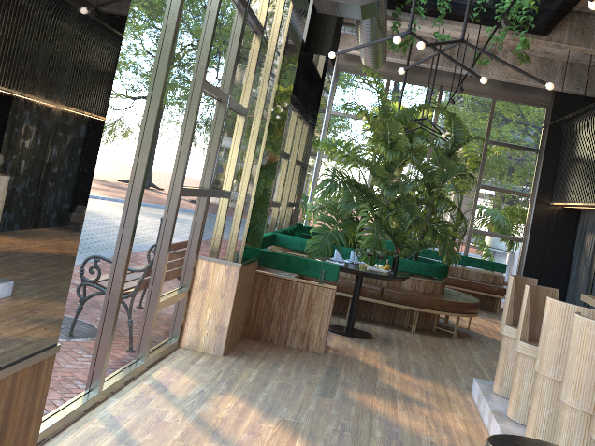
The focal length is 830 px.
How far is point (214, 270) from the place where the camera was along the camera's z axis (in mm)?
7088

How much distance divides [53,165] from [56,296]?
542mm

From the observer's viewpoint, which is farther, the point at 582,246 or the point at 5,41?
the point at 582,246

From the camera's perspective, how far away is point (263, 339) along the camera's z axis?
808cm

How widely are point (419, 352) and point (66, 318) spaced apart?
5353mm

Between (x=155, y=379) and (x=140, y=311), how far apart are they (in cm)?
49

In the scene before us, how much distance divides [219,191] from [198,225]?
0.34 meters

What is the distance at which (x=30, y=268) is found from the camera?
9.00 ft

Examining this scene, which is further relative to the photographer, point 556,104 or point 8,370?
point 556,104

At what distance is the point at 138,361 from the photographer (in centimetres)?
611

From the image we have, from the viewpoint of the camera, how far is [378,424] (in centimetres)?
596

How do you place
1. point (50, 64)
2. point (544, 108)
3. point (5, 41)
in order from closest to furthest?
point (5, 41), point (50, 64), point (544, 108)

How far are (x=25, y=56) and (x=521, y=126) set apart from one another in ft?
44.1

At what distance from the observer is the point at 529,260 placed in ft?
48.1

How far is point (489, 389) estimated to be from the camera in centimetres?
715

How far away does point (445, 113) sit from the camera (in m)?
11.4

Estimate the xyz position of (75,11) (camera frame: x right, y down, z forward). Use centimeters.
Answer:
(-71, -68, 262)

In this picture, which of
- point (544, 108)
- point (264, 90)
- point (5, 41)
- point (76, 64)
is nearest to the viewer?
point (5, 41)

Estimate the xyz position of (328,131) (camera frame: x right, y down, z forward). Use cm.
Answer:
(57, -169, 1520)

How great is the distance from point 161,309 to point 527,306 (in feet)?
8.83

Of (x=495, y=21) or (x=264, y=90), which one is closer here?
(x=264, y=90)

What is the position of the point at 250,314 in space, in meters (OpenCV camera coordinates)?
(-0.45, 0.86, 8.08)

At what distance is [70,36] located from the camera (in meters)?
2.63
